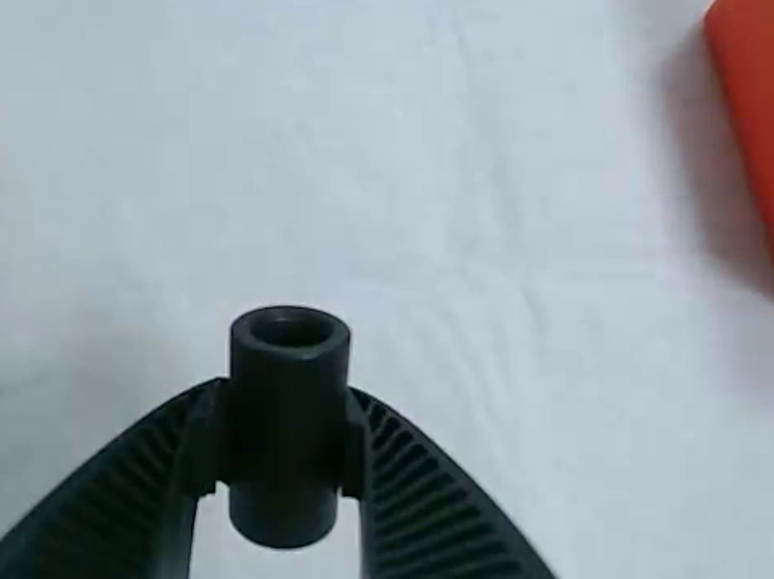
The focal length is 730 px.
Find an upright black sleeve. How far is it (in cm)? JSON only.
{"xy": [289, 356], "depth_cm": 11.9}
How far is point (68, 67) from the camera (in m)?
0.23
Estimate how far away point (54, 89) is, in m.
0.22
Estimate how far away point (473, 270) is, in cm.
20.7
